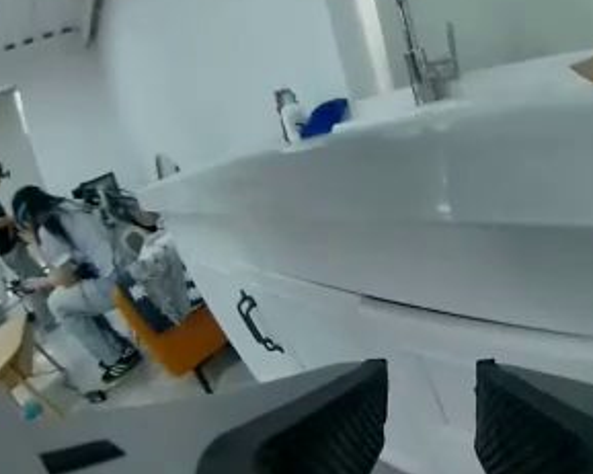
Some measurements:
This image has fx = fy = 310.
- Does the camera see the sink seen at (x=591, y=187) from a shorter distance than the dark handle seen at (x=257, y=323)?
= yes
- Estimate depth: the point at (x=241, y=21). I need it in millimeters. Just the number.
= 988
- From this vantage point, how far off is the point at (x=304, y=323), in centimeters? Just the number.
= 42.0
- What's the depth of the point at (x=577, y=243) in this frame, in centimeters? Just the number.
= 10.0
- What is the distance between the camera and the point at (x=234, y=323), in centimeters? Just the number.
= 74.1
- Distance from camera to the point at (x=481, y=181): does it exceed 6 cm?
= yes
